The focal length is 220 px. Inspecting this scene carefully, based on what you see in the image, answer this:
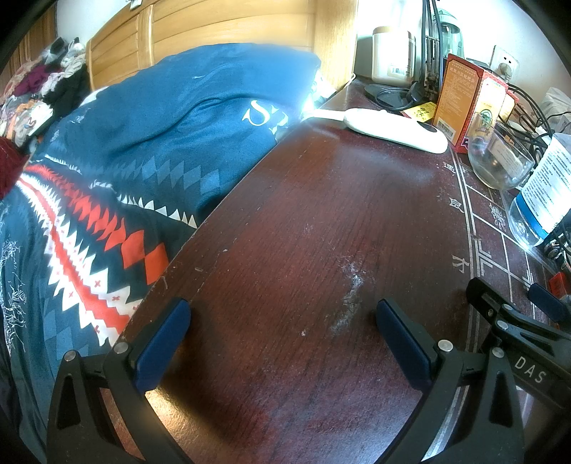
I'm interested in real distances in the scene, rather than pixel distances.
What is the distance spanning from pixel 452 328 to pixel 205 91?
0.28 metres

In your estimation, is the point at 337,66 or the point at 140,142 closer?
the point at 140,142

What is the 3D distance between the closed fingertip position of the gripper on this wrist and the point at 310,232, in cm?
4.3

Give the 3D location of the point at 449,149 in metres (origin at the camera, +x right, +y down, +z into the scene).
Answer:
(0.234, -0.128, 0.226)

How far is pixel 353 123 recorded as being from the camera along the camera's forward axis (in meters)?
0.20

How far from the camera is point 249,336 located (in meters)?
0.10

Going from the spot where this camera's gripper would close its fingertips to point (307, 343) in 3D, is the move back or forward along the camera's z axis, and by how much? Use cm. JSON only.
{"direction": "back", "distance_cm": 3.3}

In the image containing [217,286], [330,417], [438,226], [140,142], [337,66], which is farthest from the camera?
[337,66]

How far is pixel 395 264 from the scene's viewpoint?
0.406ft

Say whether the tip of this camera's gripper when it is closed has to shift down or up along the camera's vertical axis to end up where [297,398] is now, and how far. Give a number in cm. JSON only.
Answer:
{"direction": "down", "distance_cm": 3.8}

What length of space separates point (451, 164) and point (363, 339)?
9.62 inches

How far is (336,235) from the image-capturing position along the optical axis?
13.4cm

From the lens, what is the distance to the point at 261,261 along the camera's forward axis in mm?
122

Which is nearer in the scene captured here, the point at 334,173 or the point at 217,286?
the point at 217,286

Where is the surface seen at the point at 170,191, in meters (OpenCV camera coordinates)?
(-0.095, -0.041, 0.166)

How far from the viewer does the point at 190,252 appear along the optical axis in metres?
0.12

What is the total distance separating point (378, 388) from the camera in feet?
0.27

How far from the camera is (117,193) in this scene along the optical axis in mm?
197

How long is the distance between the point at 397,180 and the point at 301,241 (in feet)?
0.36

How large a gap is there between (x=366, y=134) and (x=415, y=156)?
61 millimetres

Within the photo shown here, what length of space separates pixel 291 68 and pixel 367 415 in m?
0.32

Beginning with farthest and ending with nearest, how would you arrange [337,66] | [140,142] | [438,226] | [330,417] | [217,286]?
[337,66] > [140,142] > [438,226] > [217,286] > [330,417]

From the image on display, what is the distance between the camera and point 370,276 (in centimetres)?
11.9

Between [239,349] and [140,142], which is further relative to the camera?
[140,142]

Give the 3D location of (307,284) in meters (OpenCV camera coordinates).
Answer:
(0.013, 0.023, 0.115)

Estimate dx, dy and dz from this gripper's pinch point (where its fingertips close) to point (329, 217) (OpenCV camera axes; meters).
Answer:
(0.030, -0.050, 0.011)

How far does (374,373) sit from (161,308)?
0.12 meters
